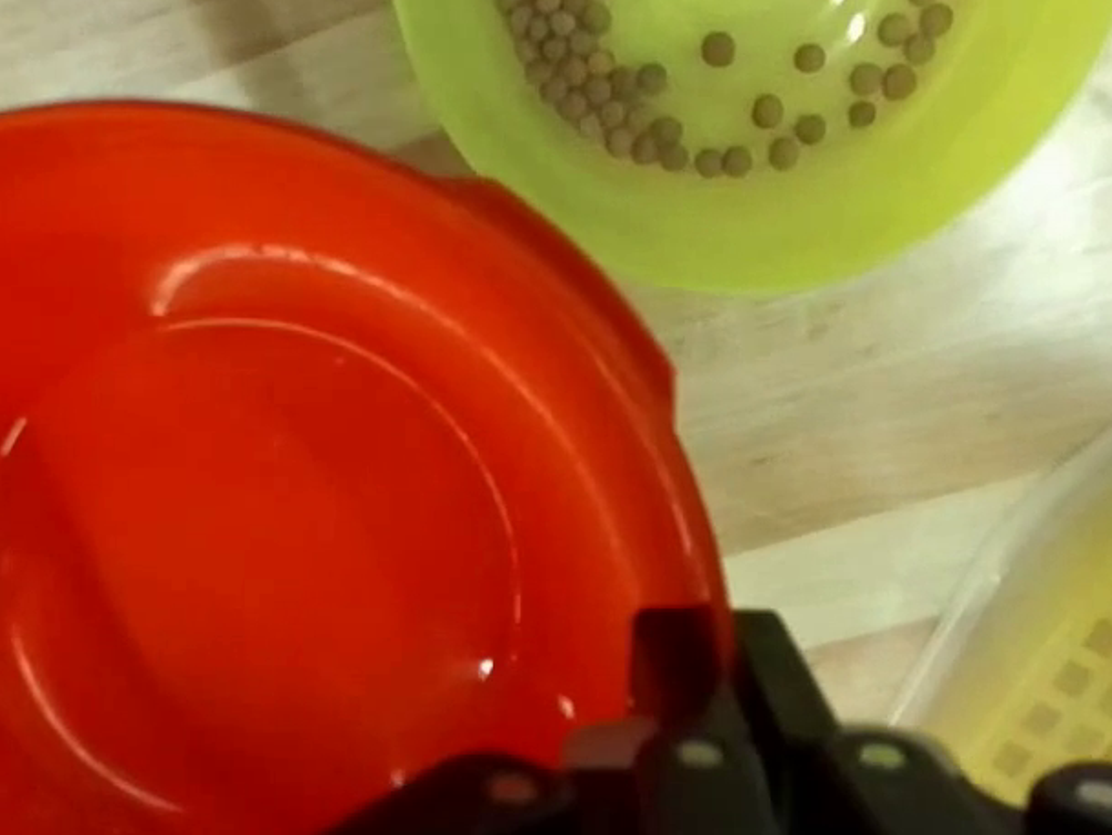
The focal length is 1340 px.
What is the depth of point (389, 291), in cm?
19.1
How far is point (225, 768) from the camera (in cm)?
22.4
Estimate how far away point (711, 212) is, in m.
0.256
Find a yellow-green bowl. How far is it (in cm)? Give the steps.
Pixel: (773, 227)
Edge pixels: (428, 100), (1072, 100)
Apparent size = 1072 - 428 = 644 px
Actual size ≈ 10.8 cm
Depth = focal length · actual size / apparent size = 1340 · 10.8 / 644 = 22.5 cm
